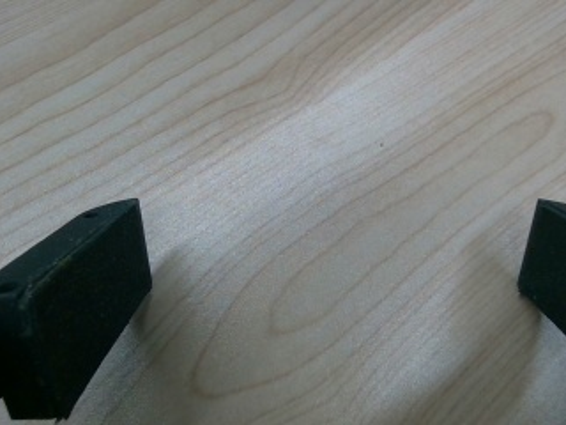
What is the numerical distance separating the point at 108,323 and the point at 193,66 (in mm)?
87

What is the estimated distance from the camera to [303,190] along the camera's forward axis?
10.6 cm

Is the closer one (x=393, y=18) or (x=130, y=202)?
(x=130, y=202)

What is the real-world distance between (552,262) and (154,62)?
124mm

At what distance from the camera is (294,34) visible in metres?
0.130

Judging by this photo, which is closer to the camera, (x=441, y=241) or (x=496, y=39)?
(x=441, y=241)

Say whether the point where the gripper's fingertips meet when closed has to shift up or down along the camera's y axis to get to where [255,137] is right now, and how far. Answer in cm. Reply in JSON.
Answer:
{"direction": "up", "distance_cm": 2.4}

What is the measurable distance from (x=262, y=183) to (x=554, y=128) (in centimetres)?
8.9

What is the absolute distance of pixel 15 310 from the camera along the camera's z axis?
53 mm

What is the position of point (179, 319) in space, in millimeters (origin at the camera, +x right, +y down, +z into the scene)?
(-25, 26, 94)

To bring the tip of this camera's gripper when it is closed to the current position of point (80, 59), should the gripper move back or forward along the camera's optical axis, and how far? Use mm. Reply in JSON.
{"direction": "forward", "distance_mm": 18}

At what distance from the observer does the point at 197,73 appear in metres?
0.124

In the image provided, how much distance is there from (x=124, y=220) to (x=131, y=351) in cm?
3.5

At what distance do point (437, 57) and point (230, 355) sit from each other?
0.110 meters

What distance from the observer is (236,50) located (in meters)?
0.128

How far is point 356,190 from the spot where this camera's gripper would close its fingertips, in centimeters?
1.1

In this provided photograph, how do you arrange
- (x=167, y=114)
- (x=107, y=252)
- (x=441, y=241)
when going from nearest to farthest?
(x=107, y=252) → (x=441, y=241) → (x=167, y=114)

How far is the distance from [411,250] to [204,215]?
5.5 centimetres

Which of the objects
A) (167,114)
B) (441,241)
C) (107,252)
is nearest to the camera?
(107,252)

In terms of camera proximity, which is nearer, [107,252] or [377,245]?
[107,252]

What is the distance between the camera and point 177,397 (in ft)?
0.286

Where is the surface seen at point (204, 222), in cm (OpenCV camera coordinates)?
(-2.1, 0.3, 10.4)

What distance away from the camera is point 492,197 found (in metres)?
0.103

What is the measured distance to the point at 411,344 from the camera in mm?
89

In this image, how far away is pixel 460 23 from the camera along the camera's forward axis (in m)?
0.129

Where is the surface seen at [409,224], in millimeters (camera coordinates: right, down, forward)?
(34, 3, 101)

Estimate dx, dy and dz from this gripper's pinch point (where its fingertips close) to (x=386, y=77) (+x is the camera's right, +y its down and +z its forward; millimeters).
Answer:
(17, -45, 10)
